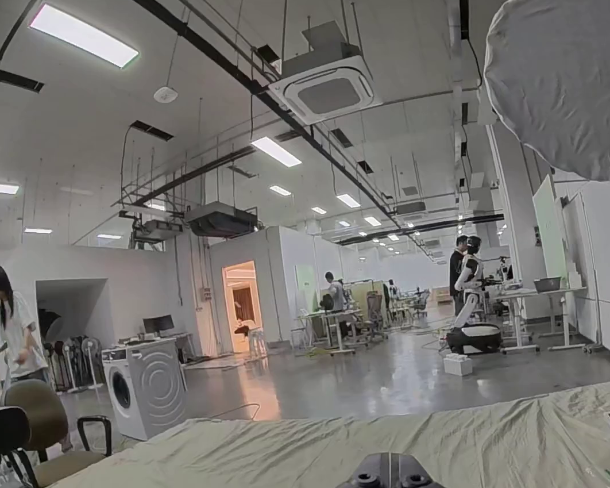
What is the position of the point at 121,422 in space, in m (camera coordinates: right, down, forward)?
(-1.891, 1.538, 2.573)

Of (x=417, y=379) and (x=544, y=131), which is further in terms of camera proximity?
(x=417, y=379)

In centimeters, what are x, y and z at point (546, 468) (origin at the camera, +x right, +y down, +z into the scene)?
(50.7, 47.5, 44.2)

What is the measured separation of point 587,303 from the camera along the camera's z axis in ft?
8.720

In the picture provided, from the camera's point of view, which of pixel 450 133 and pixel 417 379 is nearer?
pixel 417 379

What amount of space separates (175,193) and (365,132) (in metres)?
4.865

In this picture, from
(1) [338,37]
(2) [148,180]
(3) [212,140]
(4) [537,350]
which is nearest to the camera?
(4) [537,350]

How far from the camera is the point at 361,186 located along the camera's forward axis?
25.156 ft

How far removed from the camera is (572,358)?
232.2 cm

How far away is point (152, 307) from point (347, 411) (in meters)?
6.299

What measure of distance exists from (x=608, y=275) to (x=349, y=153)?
6.915 m

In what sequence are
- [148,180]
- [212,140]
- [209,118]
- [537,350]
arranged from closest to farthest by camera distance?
[537,350] → [209,118] → [212,140] → [148,180]

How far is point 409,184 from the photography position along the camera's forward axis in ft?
26.625

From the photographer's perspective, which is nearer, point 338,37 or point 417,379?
point 417,379

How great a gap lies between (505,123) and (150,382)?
3074 millimetres

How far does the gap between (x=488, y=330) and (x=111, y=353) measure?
416.3 centimetres

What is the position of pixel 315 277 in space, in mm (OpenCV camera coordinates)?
(242, 824, 8018)

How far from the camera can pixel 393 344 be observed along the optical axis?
5494 millimetres

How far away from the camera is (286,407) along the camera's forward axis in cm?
300.0

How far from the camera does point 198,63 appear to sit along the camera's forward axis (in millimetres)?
5045

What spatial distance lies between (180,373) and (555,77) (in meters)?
3.381

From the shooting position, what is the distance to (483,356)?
10.951 feet

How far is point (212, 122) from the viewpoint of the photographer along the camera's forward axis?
6650 millimetres
